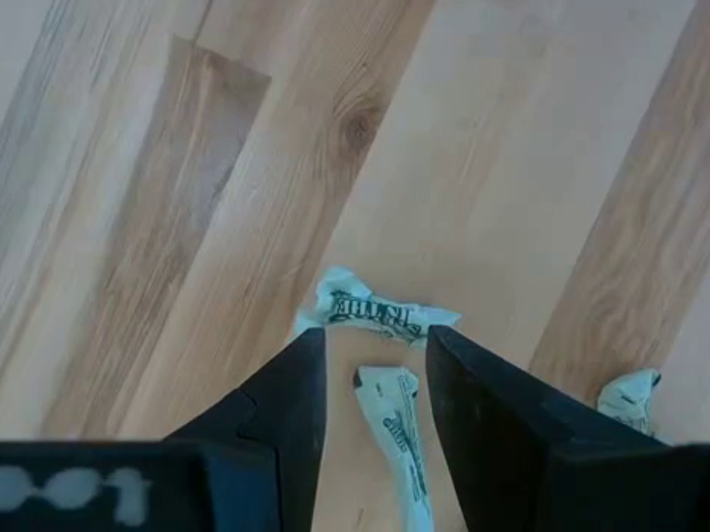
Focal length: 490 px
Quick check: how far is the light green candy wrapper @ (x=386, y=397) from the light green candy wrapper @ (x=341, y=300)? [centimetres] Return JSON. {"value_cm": 3.9}
